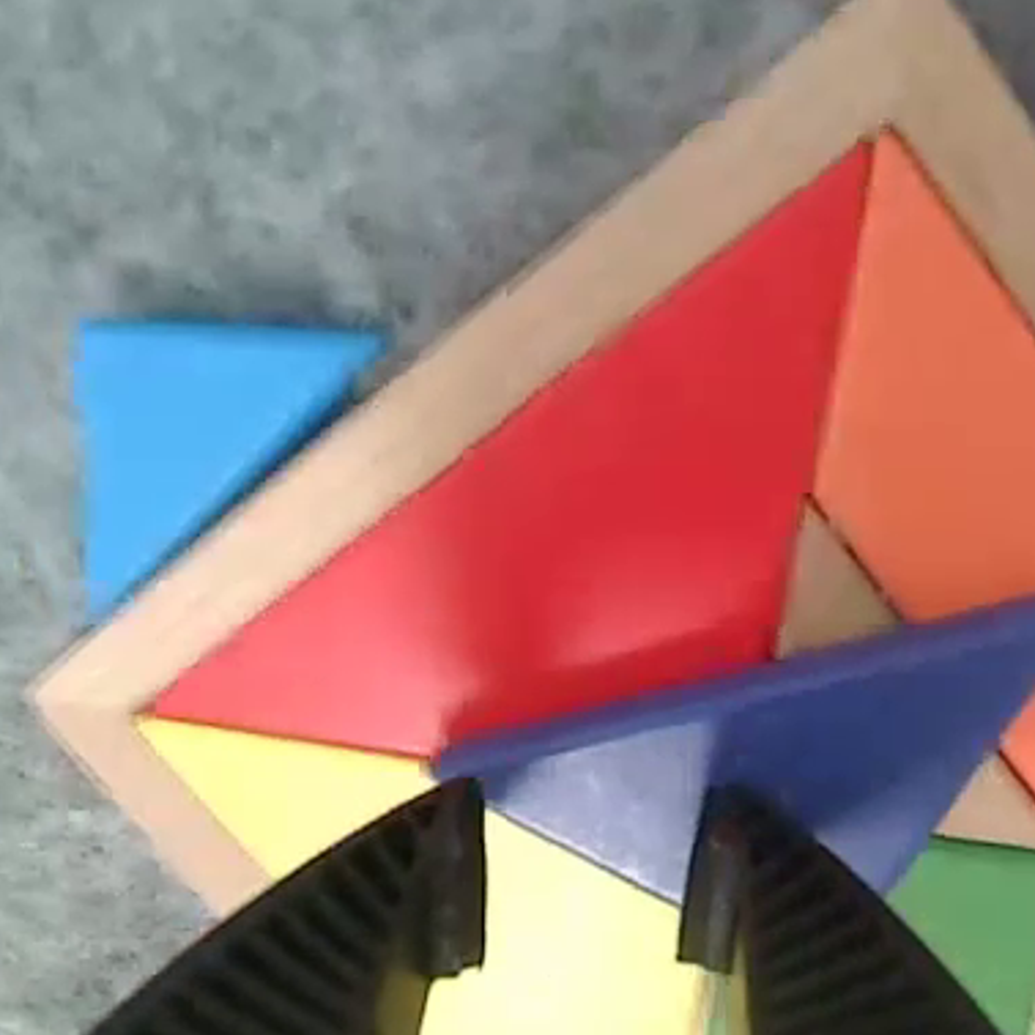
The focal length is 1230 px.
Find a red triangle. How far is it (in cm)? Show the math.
Pixel: (595, 557)
Edge pixels: (505, 424), (701, 677)
Size in pixels = sqrt((701 - 505)^2 + (677 - 424)^2) = 320 px
Actual size: about 3.4 cm
Depth = focal length * actual size / size in pixels = 1230 * 3.4 / 320 = 13.1 cm
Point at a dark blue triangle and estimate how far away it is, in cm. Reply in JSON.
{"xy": [863, 735], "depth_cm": 12.9}
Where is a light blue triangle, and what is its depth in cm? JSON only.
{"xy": [195, 406], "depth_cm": 13.4}
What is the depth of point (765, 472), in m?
0.127
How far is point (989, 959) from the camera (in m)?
0.139
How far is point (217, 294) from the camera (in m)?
0.138
